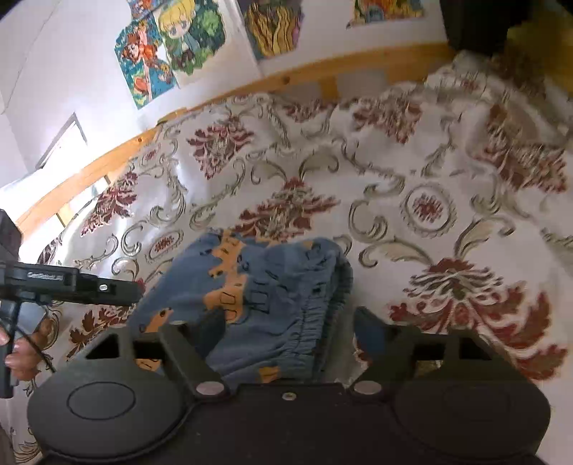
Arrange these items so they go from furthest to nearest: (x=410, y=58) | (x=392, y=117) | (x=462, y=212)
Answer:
(x=410, y=58), (x=392, y=117), (x=462, y=212)

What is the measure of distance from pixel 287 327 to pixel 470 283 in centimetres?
14.1

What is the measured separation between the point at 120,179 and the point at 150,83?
56.7cm

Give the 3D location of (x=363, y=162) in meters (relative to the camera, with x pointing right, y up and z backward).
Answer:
(0.118, 0.137, -0.412)

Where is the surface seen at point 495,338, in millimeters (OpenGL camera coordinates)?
(135, -61, -131)

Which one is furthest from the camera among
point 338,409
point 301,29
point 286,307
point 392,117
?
point 301,29

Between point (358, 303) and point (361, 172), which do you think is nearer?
point (358, 303)

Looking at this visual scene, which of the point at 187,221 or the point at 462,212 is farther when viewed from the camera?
the point at 187,221

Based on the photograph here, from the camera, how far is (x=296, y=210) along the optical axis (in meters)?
0.370

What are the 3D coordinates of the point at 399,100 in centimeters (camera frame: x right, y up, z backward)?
(20.0, 27.1, -41.4)

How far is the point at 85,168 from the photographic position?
524mm

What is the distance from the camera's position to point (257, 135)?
21.39 inches

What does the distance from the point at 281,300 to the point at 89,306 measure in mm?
339

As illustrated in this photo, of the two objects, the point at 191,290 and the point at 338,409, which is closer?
the point at 338,409

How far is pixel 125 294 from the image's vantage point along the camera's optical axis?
20.2 cm

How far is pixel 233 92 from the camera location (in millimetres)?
704

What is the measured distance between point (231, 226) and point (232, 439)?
377mm

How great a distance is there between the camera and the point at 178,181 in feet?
1.655

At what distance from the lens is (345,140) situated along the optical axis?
0.431 meters

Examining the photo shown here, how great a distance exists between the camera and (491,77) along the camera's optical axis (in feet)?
0.985

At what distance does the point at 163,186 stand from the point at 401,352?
0.540 metres

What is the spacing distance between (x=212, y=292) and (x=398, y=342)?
7.16 inches

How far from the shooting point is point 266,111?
58.1 centimetres
